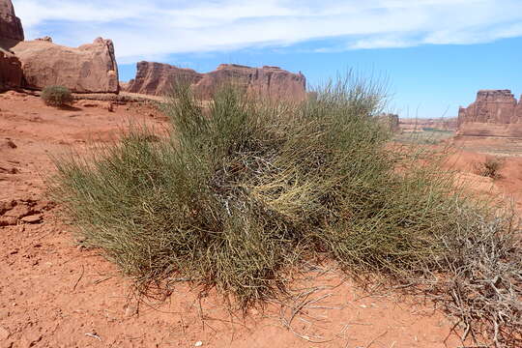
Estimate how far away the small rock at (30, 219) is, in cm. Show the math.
Opposite edges: (21, 221), (42, 217)
Real size ≈ 22.1 cm
Size in pixels = sqrt((42 - 21)^2 + (221 - 217)^2) = 21 px
Focal length ≈ 340 px
Distance from the camera = focal length * real size / size in pixels = 340 * 22.1 / 21 = 357.8 cm
